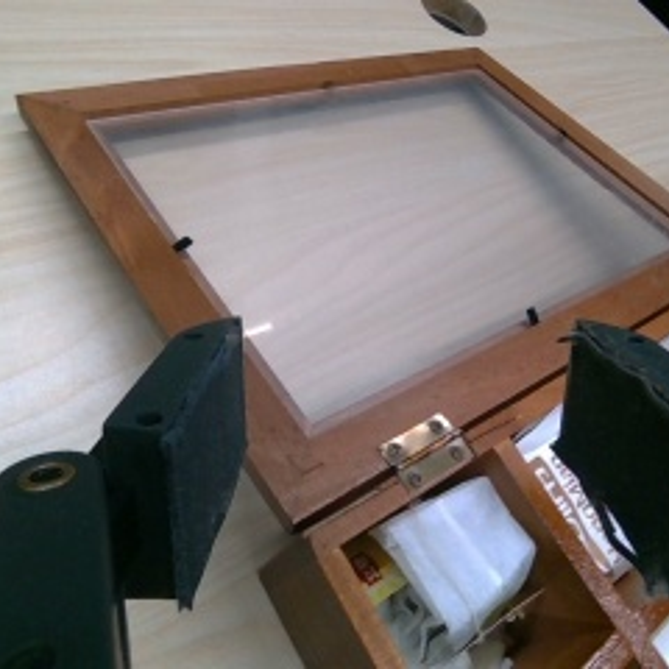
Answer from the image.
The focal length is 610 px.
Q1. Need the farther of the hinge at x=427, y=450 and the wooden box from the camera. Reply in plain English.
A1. Between the hinge at x=427, y=450 and the wooden box, the more distant from the lens is the wooden box.

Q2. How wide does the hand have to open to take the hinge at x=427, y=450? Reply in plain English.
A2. The hinge at x=427, y=450 measures 1.4 cm across.

